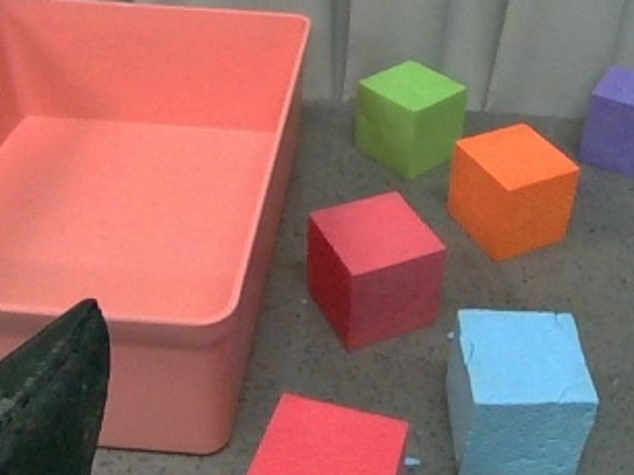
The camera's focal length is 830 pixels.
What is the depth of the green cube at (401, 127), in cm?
65.8
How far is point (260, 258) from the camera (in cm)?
45.2
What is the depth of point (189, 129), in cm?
67.2
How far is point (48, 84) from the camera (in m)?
0.660
